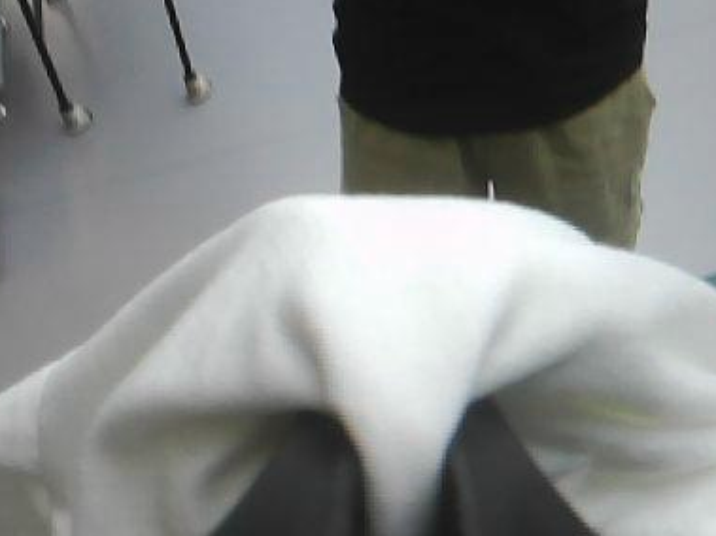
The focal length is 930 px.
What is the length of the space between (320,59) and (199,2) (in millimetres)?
635

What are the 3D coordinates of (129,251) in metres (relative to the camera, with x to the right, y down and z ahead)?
(-0.532, -0.040, 2.214)

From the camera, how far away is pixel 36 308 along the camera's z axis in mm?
2120

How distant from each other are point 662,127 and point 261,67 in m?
1.19

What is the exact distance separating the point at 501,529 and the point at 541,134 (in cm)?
85.3

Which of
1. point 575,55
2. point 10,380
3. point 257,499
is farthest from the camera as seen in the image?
point 10,380

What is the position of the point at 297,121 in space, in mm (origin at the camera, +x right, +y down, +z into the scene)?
(-164, -397, 2509)

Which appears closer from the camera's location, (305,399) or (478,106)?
(305,399)

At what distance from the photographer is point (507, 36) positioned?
2.697ft

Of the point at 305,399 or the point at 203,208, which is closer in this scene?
the point at 305,399

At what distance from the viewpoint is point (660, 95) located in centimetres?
230.1

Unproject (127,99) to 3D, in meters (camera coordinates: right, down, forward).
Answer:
(-0.671, -0.495, 2.730)

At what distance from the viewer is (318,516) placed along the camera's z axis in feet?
0.28

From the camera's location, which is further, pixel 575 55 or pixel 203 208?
pixel 203 208

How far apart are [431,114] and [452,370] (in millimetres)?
811

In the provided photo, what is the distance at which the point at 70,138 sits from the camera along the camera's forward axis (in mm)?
2608

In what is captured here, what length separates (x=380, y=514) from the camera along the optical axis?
0.314ft

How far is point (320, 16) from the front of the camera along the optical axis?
2.94 meters

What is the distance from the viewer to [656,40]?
98.37 inches

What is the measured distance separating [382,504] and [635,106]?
2.909ft

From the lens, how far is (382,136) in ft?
3.12

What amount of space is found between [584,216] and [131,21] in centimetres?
245.5

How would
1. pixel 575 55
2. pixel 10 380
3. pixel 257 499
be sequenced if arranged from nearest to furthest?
pixel 257 499 → pixel 575 55 → pixel 10 380
